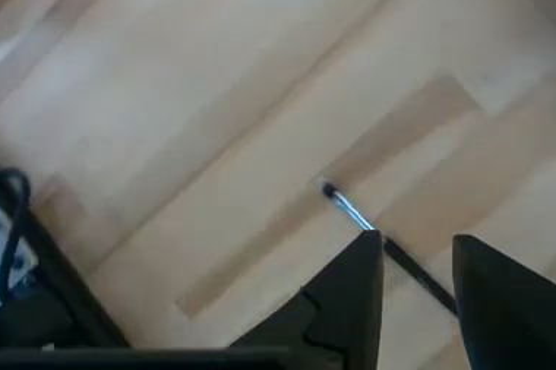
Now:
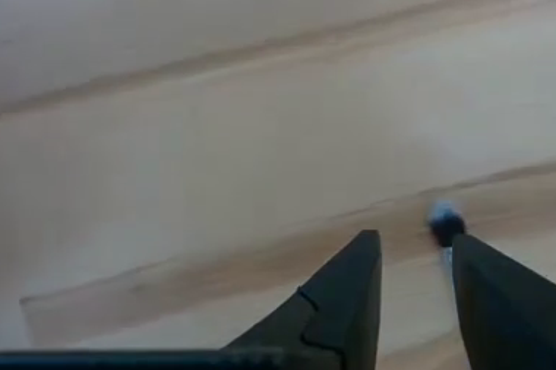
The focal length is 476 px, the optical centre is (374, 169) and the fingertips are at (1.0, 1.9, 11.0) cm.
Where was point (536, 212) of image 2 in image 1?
[372, 158]
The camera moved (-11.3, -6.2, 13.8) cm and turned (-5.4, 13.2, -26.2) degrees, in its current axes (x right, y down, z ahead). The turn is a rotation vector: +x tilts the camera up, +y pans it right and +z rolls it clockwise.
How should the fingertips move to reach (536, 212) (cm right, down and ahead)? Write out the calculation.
Match in image 1: (372, 158)
Lens distortion: small
Corrected for the turn = (372, 158) rotated by (5.4, -13.2, 26.2) degrees = (279, 88)
Disparity in x = 279 − 536 = -257 px
Pixels from centre = 279 − 374 = -95 px
Depth = (focal length × move right − pixels from centre × move ahead) / disparity = (476 × (-11.3) − (-95) × 13.8) / (-257) = (-5378.8 − (-1311)) / (-257) = -4067.8 / (-257) = 15.8 cm
Right of the camera = (x − centre x) × depth / focal length = (536 − 374) × 15.8 / 476 = 5.4 cm
Down from the camera = (y − centre y) × depth / focal length = (212 − 169) × 15.8 / 476 = 1.4 cm
From the fingertips = (right, down, depth) − fingertips = (5.4, 1.4, 15.8) − (1.0, 1.9, 11.0) = (4.4, -0.5, 4.8) cm
Would the fingertips close on that exact spot? no
